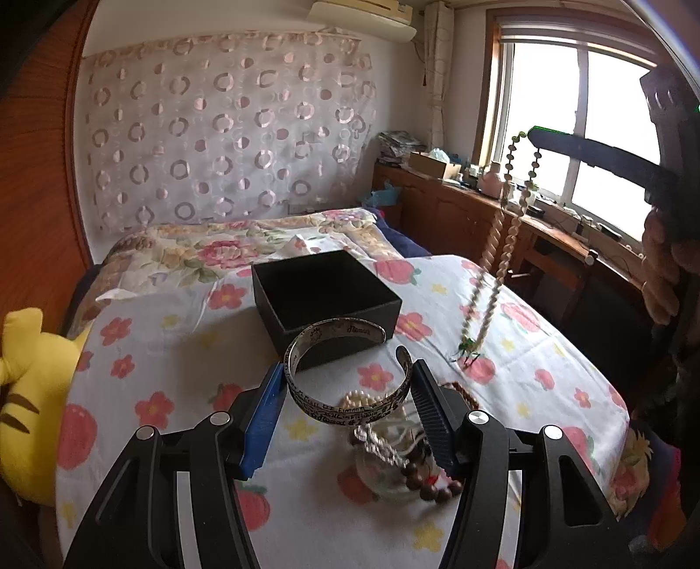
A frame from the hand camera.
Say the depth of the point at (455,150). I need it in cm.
approximately 184.8 cm
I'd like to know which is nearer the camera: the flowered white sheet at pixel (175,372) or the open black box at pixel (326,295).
the flowered white sheet
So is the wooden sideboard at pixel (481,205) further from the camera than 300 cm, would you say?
no
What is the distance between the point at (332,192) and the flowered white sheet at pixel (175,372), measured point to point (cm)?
approximately 211.6 cm
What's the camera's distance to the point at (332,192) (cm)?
approximately 211.7 cm
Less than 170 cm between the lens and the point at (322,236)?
yes
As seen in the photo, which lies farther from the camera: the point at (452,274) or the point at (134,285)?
the point at (134,285)
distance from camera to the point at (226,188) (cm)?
approximately 174.0 cm
